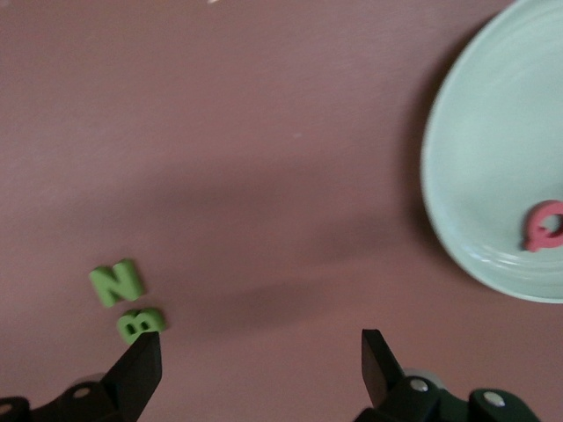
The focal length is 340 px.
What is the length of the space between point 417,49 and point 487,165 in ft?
0.291

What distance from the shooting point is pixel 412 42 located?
211 mm

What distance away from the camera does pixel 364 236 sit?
244 millimetres

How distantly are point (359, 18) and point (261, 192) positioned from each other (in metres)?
0.126

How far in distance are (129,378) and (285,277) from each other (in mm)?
148

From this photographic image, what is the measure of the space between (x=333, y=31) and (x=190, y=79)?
0.096 meters

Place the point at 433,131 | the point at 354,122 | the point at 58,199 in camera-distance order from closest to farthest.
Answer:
the point at 433,131 < the point at 354,122 < the point at 58,199

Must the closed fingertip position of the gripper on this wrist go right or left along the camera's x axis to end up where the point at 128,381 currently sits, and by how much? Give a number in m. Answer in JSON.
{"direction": "left", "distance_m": 0.043}

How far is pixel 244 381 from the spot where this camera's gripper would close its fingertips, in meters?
0.145

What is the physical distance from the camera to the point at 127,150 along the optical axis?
0.235m

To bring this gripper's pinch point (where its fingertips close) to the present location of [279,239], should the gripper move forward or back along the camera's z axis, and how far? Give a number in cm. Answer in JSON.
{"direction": "forward", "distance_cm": 8.4}

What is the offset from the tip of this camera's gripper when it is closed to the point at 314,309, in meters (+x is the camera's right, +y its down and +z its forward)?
(0.035, 0.015, 0.098)

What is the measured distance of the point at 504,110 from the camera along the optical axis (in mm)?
215

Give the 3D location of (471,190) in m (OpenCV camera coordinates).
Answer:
(0.126, -0.015, 0.228)

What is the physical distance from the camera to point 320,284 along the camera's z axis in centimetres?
25.5

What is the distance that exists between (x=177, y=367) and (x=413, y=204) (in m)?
0.228

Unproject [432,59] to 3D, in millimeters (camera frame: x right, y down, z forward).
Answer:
(94, -97, 213)

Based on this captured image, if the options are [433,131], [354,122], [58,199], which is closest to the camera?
[433,131]

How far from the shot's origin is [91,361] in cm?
28.2

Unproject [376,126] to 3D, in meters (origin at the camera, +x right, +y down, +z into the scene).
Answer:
(0.061, -0.057, 0.225)

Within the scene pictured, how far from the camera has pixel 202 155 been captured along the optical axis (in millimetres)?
234

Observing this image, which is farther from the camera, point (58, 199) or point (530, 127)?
point (58, 199)

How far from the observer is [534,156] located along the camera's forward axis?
22.2 centimetres

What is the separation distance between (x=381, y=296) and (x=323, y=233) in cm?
6.7

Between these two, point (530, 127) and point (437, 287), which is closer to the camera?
point (530, 127)

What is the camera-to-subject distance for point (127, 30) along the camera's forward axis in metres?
0.215

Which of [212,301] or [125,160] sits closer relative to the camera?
[125,160]
